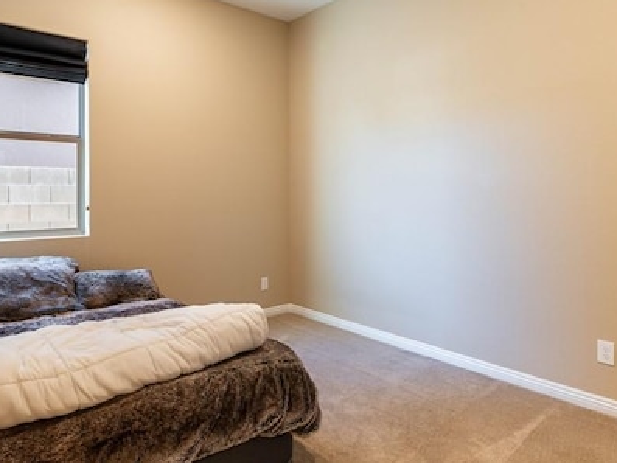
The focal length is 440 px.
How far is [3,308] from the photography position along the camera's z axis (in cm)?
234

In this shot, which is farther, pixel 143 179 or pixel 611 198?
pixel 143 179

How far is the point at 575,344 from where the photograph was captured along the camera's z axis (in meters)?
2.68

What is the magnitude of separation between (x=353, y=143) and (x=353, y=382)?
1.94 meters

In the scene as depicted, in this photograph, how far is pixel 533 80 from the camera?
8.83 ft

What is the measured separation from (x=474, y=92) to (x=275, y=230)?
7.28 feet

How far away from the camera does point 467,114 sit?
3.03m

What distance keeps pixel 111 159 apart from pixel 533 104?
2.92 metres

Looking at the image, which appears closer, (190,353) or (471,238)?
(190,353)

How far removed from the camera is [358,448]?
7.21ft

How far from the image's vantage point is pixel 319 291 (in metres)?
4.26

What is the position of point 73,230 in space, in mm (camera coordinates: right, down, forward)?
(-1755, -12, 3188)

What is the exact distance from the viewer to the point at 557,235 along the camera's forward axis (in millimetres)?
2682

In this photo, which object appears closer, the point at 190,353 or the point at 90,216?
the point at 190,353

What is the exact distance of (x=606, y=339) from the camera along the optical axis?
8.41 ft

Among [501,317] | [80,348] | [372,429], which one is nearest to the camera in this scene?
[80,348]

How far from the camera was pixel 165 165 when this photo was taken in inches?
140

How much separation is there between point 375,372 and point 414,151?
63.5 inches

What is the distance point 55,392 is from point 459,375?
98.5 inches

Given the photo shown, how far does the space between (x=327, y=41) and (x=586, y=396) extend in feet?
10.7

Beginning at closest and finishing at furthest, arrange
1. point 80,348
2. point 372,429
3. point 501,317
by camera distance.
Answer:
point 80,348 < point 372,429 < point 501,317

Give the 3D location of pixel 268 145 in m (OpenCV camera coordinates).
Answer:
(-0.41, -0.86, 4.25)

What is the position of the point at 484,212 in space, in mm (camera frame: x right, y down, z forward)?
(1145, -141, 2988)
